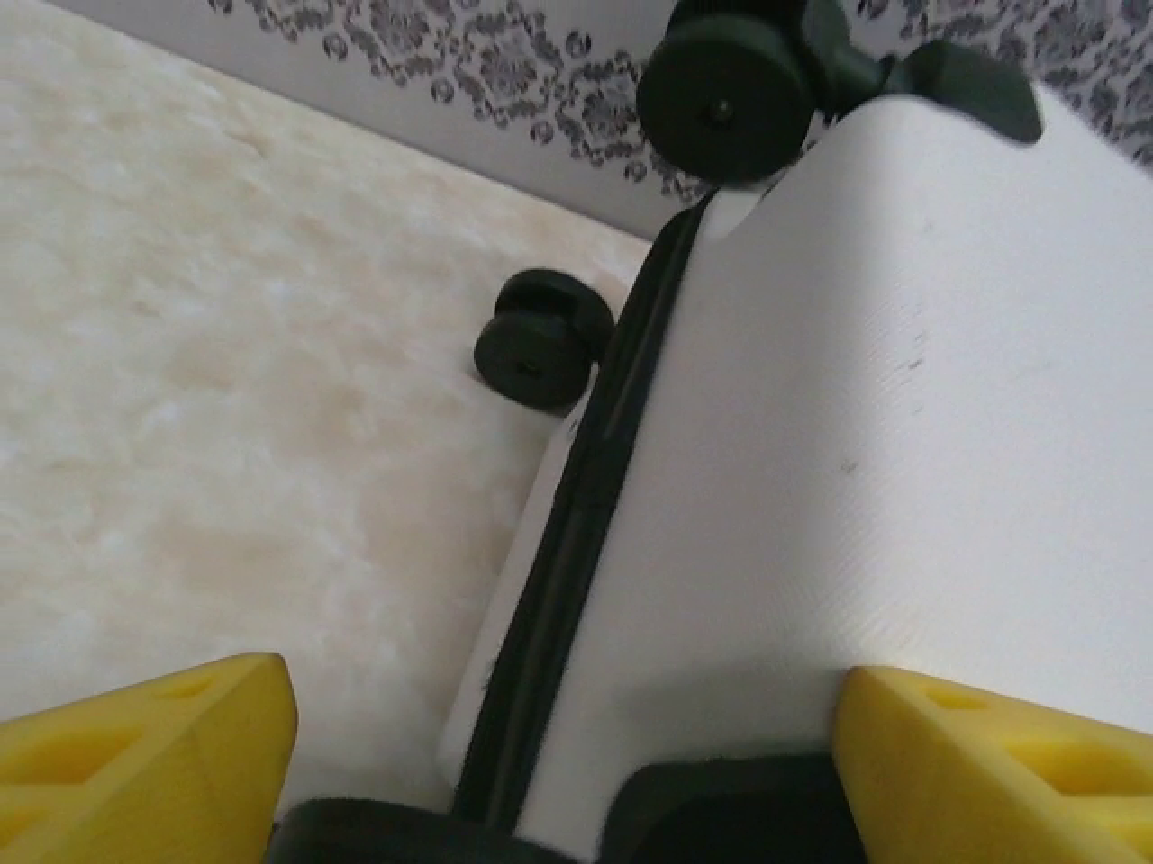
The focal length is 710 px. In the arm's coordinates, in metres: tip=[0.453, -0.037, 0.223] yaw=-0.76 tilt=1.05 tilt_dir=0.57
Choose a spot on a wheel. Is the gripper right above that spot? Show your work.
Wheel: at (537, 350)
Spot straight below the gripper: (341, 802)
Gap right in the picture ≈ 0.049 m
Gap up in the picture ≈ 0.186 m
Picture right, in the arm's axes = (cos(yaw), sin(yaw)) = (cos(-0.76), sin(-0.76)) = (0.725, -0.689)
Picture up, in the arm's axes = (-sin(yaw), cos(yaw)) = (0.689, 0.725)
Move = gap right × picture right + gap up × picture up = 0.049 × (0.725, -0.689) + 0.186 × (0.689, 0.725) = (0.164, 0.101) m
Target = tip + move = (0.453, -0.037) + (0.164, 0.101) = (0.617, 0.064) m
Length of the move = √(0.164² + 0.101²) = 0.193 m
Lined up (within 0.02 m)? 0.193 ≥ 0.02, so no
